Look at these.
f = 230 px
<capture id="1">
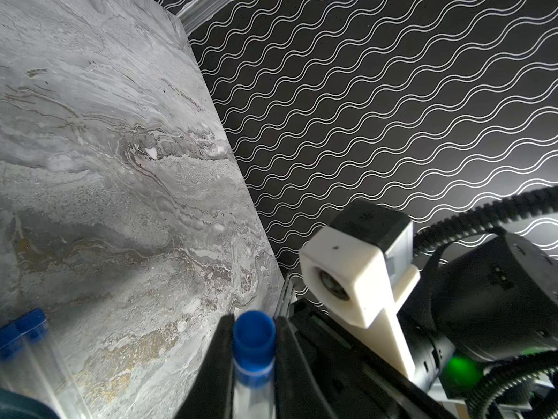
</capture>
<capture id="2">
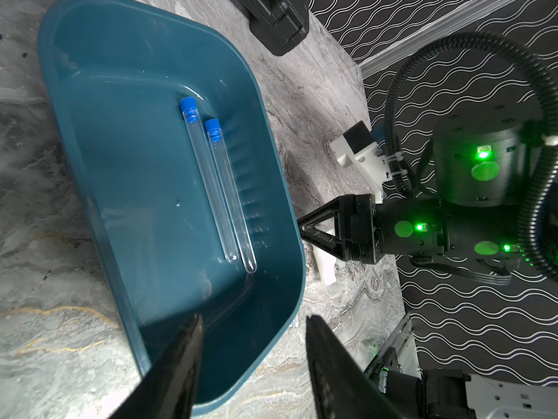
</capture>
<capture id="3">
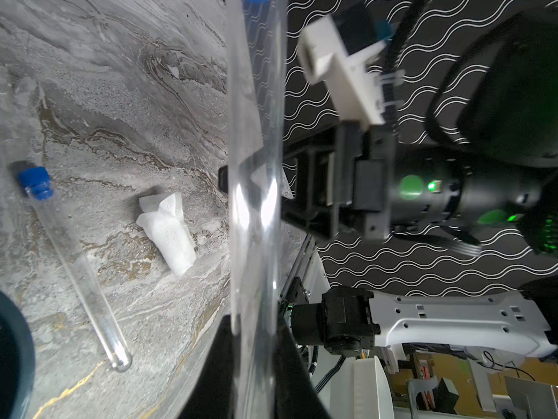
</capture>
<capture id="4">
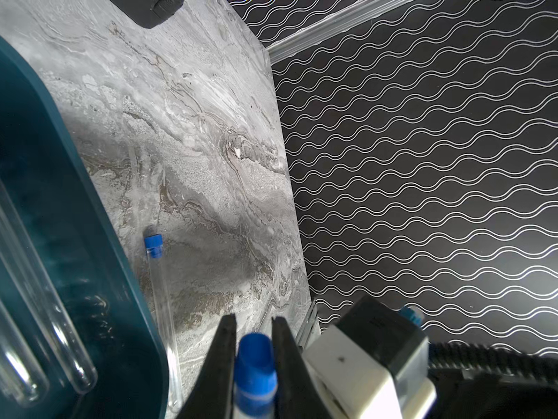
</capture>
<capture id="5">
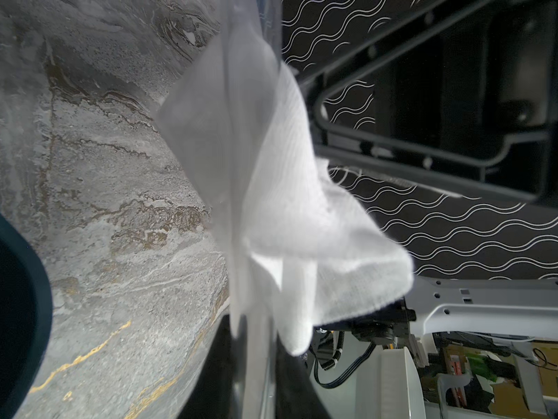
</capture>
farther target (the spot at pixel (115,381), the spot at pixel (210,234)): the spot at pixel (210,234)
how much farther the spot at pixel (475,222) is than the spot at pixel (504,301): 0.248 meters
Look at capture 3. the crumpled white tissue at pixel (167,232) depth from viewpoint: 0.230 meters
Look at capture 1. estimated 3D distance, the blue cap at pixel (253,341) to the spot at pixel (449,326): 0.161 meters
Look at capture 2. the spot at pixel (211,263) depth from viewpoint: 0.225 meters
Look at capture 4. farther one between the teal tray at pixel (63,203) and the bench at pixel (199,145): the bench
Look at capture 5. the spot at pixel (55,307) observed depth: 0.137 meters
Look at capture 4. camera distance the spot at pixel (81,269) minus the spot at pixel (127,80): -0.081 meters
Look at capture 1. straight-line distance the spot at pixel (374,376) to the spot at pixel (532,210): 0.103 meters
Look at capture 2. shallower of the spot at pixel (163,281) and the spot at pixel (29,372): the spot at pixel (29,372)
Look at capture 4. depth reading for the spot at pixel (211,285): 0.305 meters
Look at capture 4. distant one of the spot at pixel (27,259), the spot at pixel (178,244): the spot at pixel (178,244)
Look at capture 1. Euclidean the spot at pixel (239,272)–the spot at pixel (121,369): 0.262 meters
